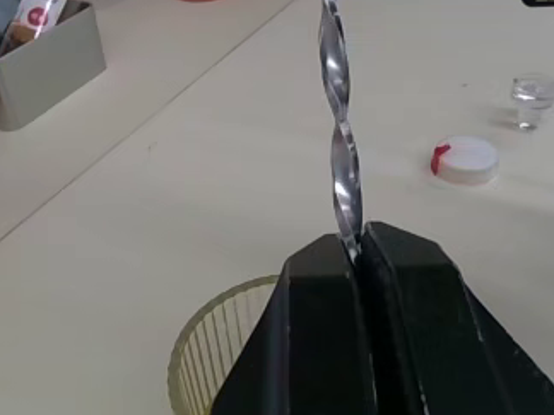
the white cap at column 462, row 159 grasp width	39 millimetres
